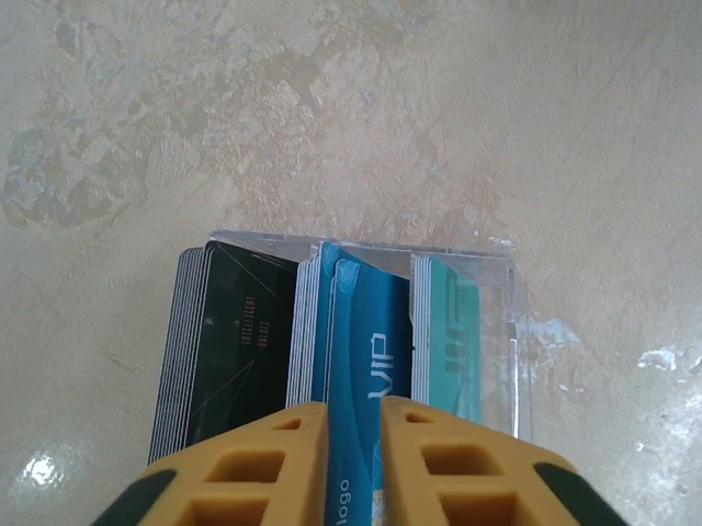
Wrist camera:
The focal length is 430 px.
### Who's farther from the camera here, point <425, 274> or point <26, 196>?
Point <26, 196>

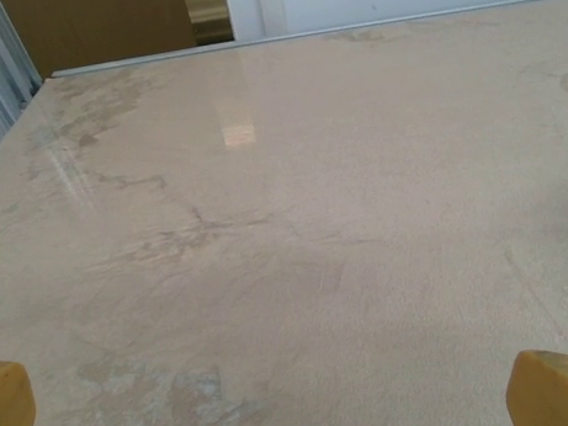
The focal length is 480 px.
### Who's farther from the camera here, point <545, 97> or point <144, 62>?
Point <144, 62>

